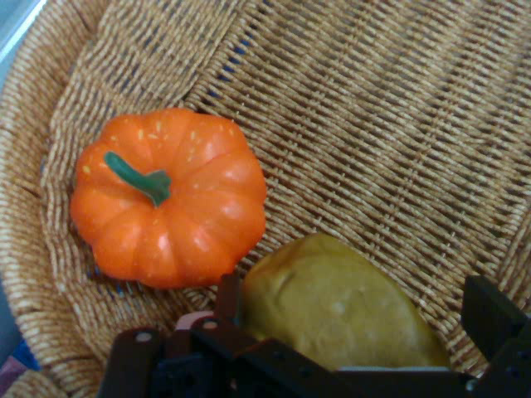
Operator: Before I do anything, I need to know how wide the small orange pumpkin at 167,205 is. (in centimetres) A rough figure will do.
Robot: 8 centimetres
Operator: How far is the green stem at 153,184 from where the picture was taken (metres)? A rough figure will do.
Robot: 0.19 metres
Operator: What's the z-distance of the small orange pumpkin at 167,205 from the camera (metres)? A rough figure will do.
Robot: 0.20 metres
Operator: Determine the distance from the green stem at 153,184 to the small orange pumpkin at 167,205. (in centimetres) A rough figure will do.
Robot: 1 centimetre
